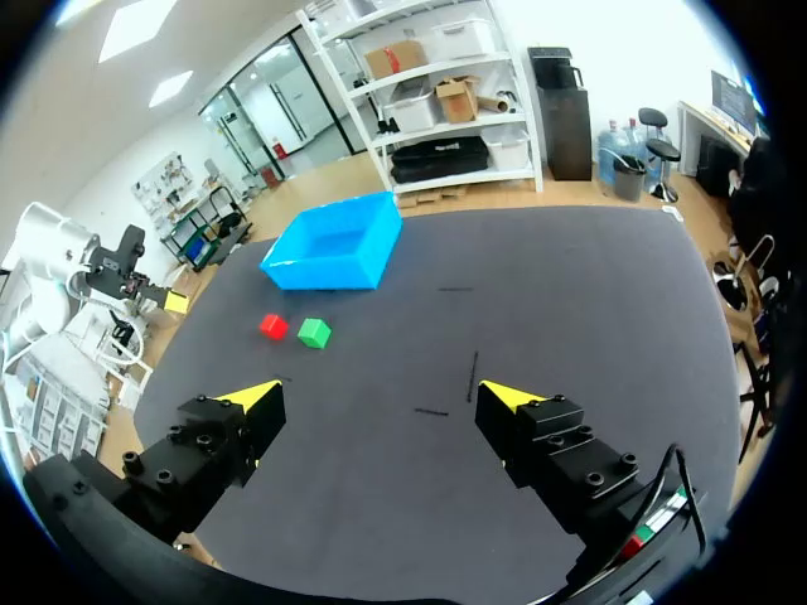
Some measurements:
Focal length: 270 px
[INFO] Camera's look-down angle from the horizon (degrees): 46 deg
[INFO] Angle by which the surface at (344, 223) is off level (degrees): 85 deg
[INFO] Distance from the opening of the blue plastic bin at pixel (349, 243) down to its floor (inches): 3 inches
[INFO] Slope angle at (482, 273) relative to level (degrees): 0 deg
